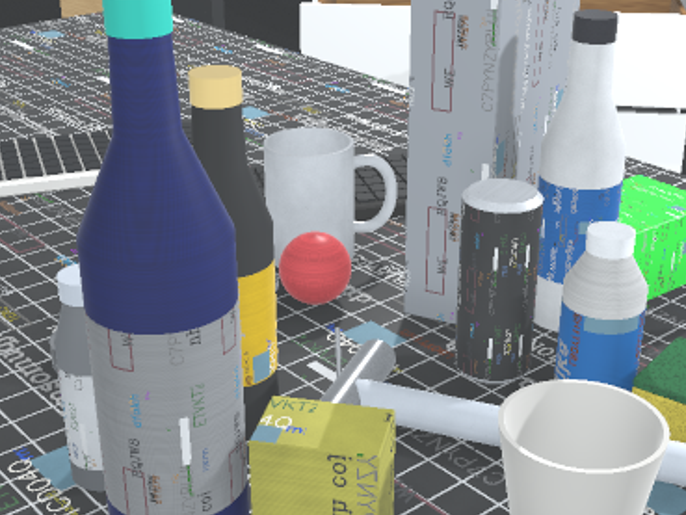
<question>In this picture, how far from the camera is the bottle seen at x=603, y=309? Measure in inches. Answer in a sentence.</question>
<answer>Its depth is about 27.5 in.</answer>
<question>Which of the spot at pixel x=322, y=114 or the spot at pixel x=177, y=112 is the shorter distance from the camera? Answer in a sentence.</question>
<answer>I'd say the spot at pixel x=177, y=112.</answer>
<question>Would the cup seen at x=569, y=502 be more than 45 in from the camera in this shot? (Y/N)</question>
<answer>N</answer>
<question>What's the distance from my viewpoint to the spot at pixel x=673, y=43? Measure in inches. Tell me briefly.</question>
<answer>67.9 in.</answer>
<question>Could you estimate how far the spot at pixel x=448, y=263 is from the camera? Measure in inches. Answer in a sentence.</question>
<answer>That's 32.7 in.</answer>
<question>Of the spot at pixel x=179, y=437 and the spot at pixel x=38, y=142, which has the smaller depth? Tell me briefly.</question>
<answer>The spot at pixel x=179, y=437.</answer>
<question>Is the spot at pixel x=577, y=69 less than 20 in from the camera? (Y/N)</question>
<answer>N</answer>
